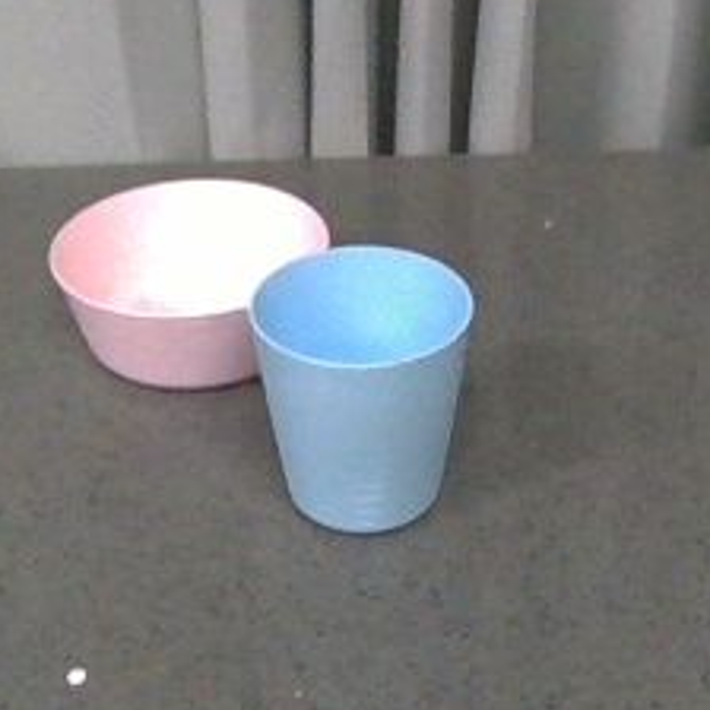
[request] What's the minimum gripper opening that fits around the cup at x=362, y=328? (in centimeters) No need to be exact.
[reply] 6 cm.
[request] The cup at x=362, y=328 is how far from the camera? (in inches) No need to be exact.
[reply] 18 in.
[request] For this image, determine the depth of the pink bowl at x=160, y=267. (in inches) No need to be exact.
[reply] 23 in.
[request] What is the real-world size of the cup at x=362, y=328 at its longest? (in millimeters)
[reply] 102 mm.
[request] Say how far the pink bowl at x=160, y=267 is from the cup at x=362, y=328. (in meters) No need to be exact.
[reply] 0.15 m.
